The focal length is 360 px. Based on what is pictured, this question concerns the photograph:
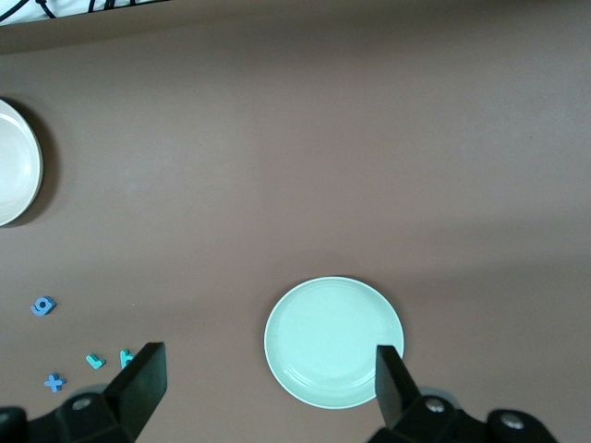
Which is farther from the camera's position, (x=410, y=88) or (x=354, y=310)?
(x=354, y=310)

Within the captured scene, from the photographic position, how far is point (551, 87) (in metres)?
0.470

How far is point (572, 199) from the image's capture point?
0.484m

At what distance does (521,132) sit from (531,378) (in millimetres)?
354

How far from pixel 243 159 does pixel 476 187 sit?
0.328 metres

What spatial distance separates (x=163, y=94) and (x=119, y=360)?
416 millimetres

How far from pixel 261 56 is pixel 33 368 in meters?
0.608

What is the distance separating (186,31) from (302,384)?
1.763 feet

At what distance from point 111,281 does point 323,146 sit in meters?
0.382

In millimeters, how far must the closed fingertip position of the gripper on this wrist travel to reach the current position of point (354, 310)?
374

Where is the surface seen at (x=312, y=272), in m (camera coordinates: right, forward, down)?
(0.022, 0.522, 0.073)

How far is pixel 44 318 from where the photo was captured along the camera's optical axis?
0.564 metres

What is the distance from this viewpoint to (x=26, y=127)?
1.661 ft

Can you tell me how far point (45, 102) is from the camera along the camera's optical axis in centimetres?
52.5

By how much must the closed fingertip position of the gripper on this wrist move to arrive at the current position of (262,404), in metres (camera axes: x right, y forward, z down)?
(-0.044, 0.388, 0.223)

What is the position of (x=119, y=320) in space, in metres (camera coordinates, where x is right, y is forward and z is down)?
(-0.278, 0.555, 0.153)

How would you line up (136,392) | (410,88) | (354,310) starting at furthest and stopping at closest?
(354,310) > (410,88) > (136,392)

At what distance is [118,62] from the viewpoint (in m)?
0.510

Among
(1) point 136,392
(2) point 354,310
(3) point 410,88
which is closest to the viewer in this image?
(1) point 136,392

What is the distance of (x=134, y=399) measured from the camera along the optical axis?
120mm

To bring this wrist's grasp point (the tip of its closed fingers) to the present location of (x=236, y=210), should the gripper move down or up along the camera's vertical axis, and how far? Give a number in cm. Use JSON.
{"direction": "up", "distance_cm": 7.7}

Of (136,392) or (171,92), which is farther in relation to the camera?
(171,92)

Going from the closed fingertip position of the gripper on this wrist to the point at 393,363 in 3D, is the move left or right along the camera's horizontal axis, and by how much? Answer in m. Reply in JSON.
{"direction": "right", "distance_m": 0.046}

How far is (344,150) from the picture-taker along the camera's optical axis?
500 millimetres

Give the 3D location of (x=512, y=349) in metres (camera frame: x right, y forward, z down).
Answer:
(0.311, 0.512, 0.183)

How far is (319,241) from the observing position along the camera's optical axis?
0.517m
